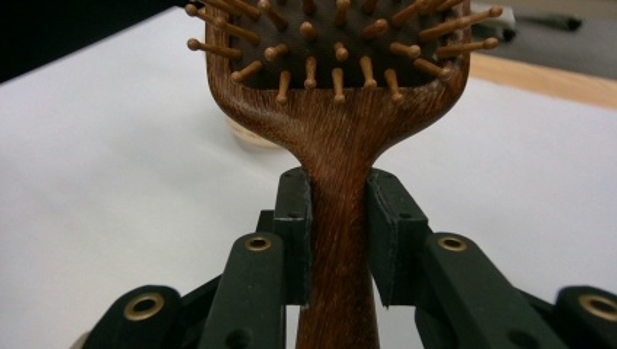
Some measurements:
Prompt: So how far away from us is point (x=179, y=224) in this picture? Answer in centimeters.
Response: approximately 24.8 cm

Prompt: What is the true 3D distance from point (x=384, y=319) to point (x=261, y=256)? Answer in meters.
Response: approximately 0.152 m

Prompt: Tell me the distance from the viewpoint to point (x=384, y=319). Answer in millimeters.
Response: approximately 188 mm

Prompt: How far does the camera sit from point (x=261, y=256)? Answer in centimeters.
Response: approximately 6.6 cm

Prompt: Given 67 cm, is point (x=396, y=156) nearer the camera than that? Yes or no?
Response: yes

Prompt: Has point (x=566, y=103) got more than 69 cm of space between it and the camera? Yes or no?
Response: no

